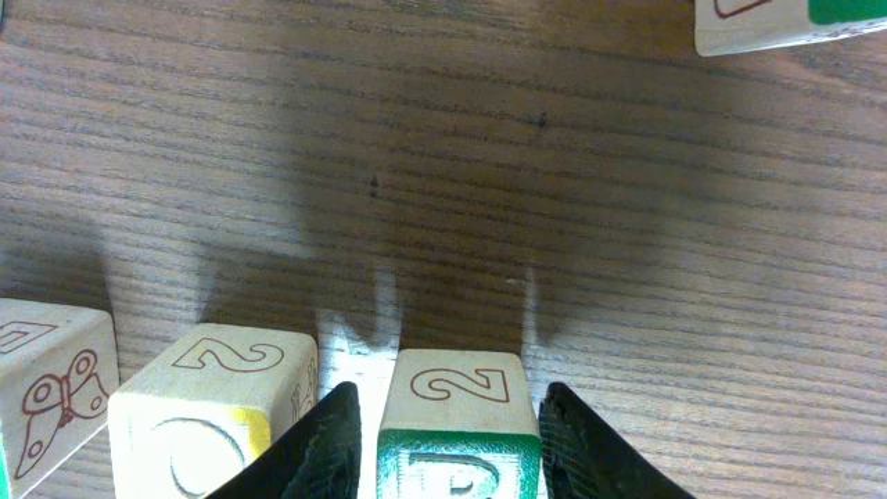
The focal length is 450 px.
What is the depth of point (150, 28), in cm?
8.9
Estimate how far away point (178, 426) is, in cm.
7.9
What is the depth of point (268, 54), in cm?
9.1
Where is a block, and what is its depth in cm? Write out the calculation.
Pixel: (60, 379)
Opposite edges: (59, 305), (59, 465)
Span in the image = 465 - 305 = 160 px
Actual span: about 3.5 cm
Distance = focal length * actual span / span in the image = 450 * 3.5 / 160 = 9.8 cm
